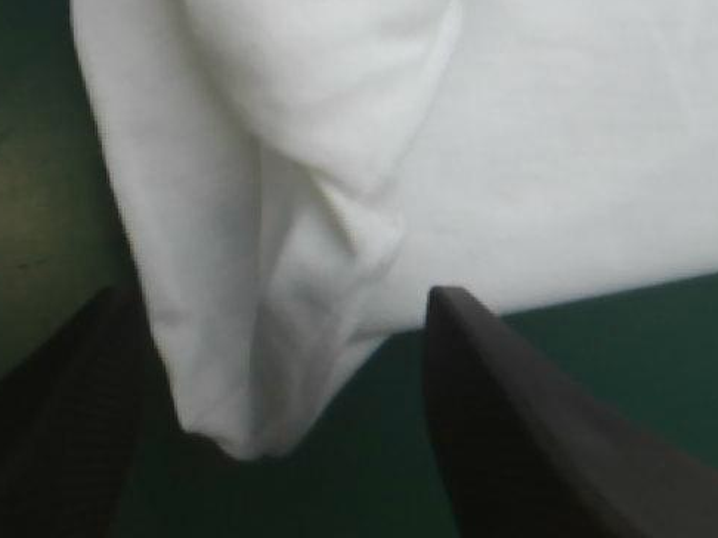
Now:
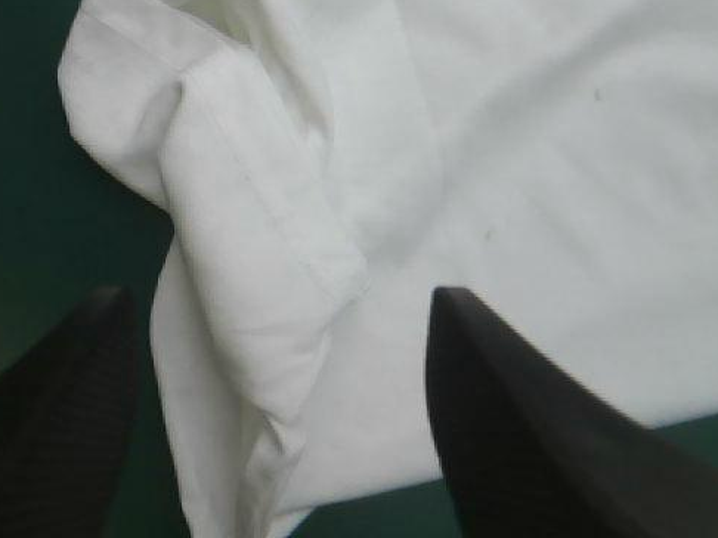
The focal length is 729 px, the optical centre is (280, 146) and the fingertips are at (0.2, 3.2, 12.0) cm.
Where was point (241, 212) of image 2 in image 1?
out of view
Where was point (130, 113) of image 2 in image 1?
out of view
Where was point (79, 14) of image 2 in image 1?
out of view
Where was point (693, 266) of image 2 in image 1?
out of view
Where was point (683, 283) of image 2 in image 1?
out of view
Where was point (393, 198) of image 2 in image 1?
out of view
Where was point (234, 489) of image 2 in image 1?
[249, 317]
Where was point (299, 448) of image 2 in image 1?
[391, 248]
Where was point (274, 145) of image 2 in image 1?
out of view
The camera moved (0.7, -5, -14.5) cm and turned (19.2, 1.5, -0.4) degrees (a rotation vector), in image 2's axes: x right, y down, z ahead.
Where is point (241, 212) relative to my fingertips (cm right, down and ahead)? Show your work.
In image 1: out of view, so can't triangulate
Estimated depth ≈ 26.2 cm
Right of the camera = (x − centre x) × depth ÷ focal length = (241 − 280) × 26.2 ÷ 729 = -1.4 cm
Down from the camera = (y − centre y) × depth ÷ focal length = (212 − 146) × 26.2 ÷ 729 = 2.4 cm
From the fingertips = (right, down, depth) − fingertips = (-1.4, 2.4, 26.2) − (0.2, 3.2, 12.0) = (-1.6, -0.8, 14.2) cm
Would the fingertips close on that exact spot? no
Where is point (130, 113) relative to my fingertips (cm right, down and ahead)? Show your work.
In image 1: out of view, so can't triangulate
Estimated depth ≈ 29.3 cm
Right of the camera = (x − centre x) × depth ÷ focal length = (130 − 280) × 29.3 ÷ 729 = -6.0 cm
Down from the camera = (y − centre y) × depth ÷ focal length = (113 − 146) × 29.3 ÷ 729 = -1.3 cm
From the fingertips = (right, down, depth) − fingertips = (-6.0, -1.3, 29.3) − (0.2, 3.2, 12.0) = (-6.2, -4.5, 17.3) cm
Would the fingertips close on that exact spot? no
